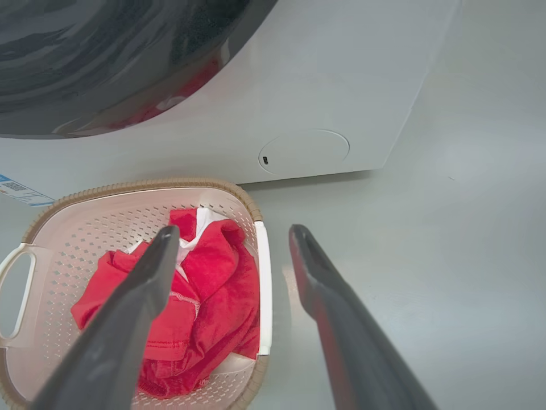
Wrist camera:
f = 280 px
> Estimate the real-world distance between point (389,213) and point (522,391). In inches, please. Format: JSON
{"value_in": 9.1}
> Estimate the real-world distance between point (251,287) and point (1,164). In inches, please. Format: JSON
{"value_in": 14.7}
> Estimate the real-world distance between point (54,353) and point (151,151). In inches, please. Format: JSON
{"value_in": 10.3}
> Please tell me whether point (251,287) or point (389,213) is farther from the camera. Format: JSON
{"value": "point (389,213)"}
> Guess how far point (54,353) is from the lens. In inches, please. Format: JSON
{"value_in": 11.0}
